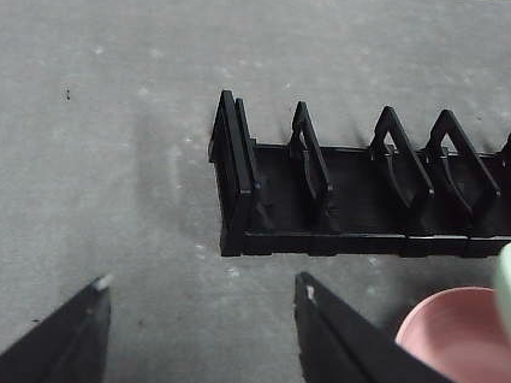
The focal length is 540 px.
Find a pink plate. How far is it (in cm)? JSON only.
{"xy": [452, 331], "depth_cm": 41.4}
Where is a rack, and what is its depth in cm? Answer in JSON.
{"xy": [299, 195], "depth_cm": 48.7}
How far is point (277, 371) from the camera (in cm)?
38.2
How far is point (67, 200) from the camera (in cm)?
45.8
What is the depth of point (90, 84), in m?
0.57
